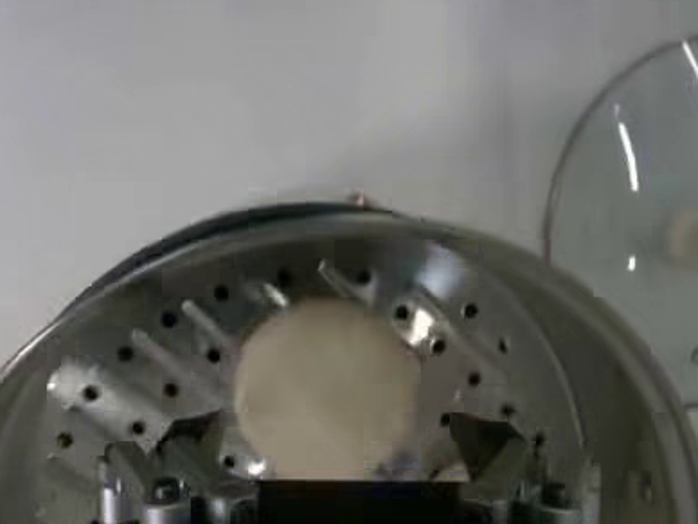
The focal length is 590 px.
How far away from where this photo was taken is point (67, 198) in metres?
0.363

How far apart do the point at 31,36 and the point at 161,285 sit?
217 millimetres

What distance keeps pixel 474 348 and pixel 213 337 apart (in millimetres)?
121

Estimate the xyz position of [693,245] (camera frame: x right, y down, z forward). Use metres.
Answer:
(0.253, -0.011, 0.449)

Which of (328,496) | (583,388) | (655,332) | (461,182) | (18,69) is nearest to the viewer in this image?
(328,496)

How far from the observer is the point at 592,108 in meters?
0.443

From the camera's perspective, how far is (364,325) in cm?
25.1

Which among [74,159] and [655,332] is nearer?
[74,159]

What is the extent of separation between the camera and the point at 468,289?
274 millimetres

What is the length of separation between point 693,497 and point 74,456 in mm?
252

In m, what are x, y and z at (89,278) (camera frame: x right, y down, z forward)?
(-0.169, 0.010, 0.371)

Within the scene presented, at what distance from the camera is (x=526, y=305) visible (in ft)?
0.867

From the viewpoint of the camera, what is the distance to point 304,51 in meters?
0.391

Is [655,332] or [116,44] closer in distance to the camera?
[116,44]

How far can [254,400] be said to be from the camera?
0.238 metres

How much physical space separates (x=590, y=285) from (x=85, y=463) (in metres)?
0.370

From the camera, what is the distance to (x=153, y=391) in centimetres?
24.8

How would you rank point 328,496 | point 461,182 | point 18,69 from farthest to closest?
point 461,182, point 18,69, point 328,496

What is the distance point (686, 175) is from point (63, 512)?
473mm

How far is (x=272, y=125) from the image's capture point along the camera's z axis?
38.9 centimetres

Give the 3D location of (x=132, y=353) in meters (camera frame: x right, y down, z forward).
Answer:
(-0.092, 0.039, 0.243)

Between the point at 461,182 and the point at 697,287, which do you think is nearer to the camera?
the point at 461,182

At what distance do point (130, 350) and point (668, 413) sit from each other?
8.45 inches
